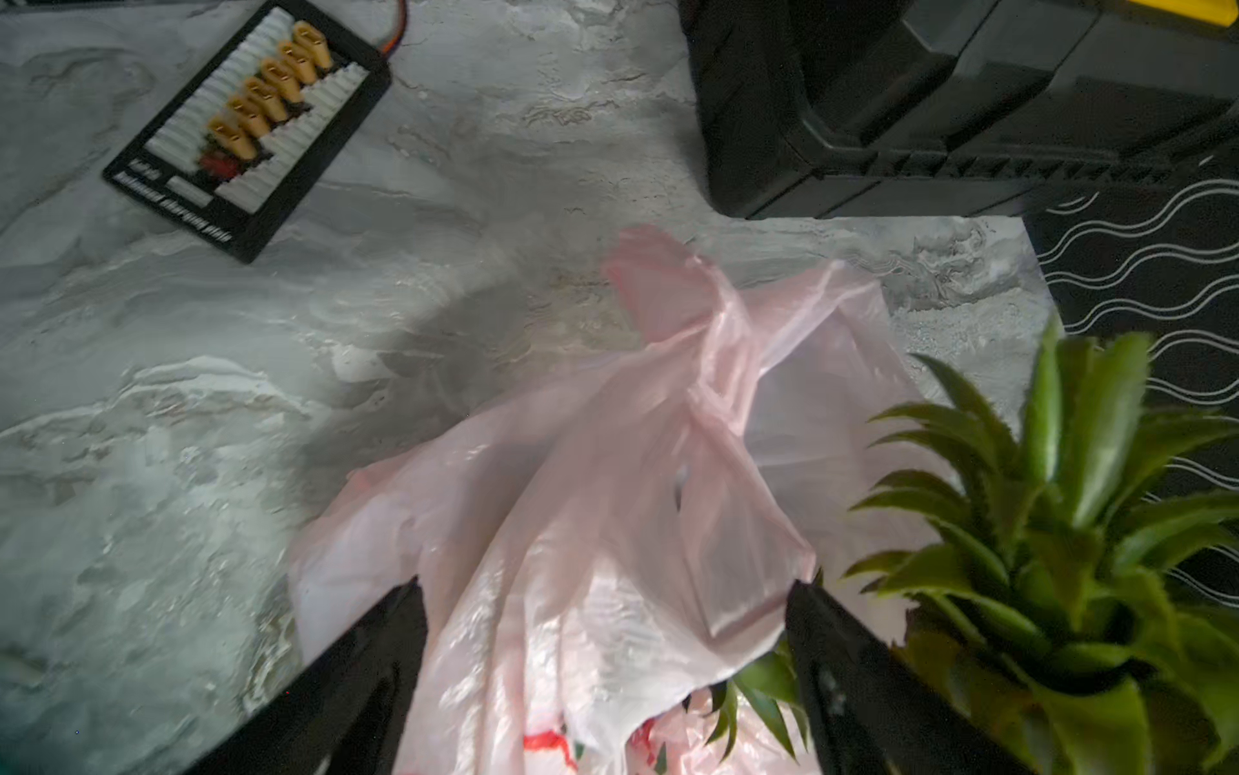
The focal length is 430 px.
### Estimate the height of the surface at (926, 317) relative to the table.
0 mm

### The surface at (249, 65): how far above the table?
16 mm

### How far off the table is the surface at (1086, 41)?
174 mm

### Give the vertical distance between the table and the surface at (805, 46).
116 mm

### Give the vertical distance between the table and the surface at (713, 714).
63 mm

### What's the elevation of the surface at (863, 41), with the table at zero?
145 mm

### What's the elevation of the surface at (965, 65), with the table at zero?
163 mm

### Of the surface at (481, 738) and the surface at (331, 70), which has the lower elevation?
the surface at (331, 70)

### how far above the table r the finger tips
186 mm

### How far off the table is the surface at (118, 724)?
0 mm

